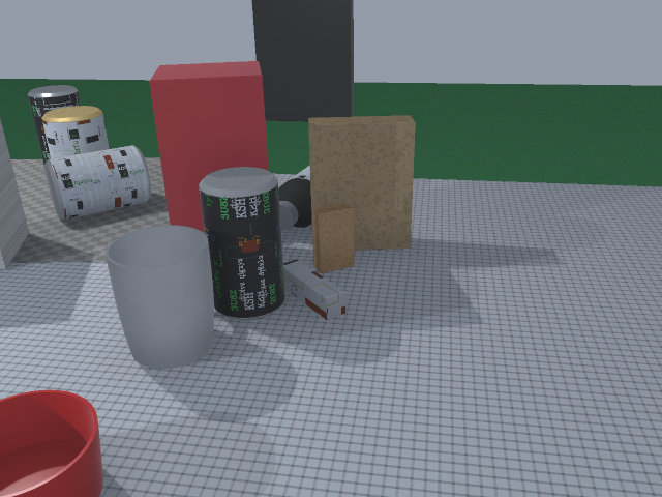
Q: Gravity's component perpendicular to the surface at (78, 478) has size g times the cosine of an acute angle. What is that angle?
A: 84 deg
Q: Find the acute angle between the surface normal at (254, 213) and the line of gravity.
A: 90 deg
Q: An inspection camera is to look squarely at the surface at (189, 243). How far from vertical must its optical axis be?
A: 90 deg
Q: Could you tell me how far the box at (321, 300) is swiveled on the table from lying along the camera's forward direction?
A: 35 deg
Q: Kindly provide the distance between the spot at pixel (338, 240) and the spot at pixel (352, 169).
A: 8 cm
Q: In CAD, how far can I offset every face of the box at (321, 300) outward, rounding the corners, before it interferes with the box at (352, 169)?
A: 6 cm
